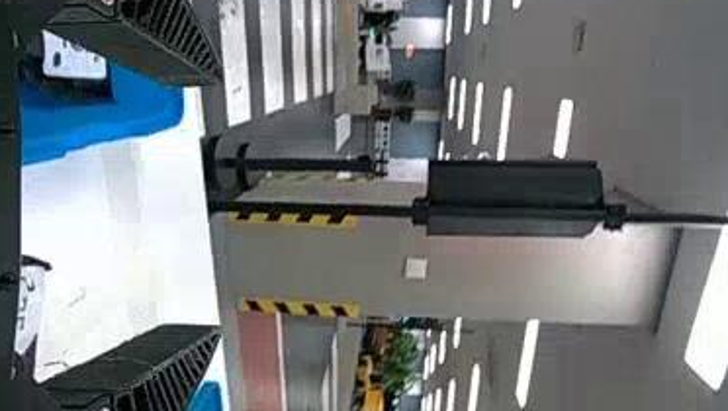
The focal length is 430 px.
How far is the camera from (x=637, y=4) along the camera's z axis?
3015mm

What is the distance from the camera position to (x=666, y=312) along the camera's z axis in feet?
8.391

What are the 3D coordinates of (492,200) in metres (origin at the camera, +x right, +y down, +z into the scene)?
(0.528, -0.020, 1.727)

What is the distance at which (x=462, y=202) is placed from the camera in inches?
68.32

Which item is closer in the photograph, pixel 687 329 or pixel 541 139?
pixel 687 329

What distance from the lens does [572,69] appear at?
4116 mm

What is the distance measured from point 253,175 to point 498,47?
582.2 cm

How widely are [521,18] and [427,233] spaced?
528.9 centimetres

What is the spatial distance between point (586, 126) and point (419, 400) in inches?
307.05

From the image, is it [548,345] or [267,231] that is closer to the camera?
[267,231]

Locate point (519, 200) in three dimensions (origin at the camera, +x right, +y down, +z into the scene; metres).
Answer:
(0.640, -0.020, 1.722)

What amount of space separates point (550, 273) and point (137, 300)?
2.532m

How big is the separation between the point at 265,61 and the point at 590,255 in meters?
2.655

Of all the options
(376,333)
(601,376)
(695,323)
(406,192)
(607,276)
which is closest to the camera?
(695,323)

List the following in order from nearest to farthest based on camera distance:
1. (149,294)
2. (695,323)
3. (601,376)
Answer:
(149,294)
(695,323)
(601,376)

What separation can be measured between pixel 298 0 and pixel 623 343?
4126 millimetres

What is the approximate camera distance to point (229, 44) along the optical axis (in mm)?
2585

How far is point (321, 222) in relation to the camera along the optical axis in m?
2.604

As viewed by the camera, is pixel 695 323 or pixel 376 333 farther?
pixel 376 333

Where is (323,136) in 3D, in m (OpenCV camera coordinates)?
(-0.551, -0.964, 5.894)

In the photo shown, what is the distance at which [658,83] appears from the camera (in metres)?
2.716

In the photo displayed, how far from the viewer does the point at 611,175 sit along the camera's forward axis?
128.96 inches

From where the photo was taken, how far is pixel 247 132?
2.960 metres
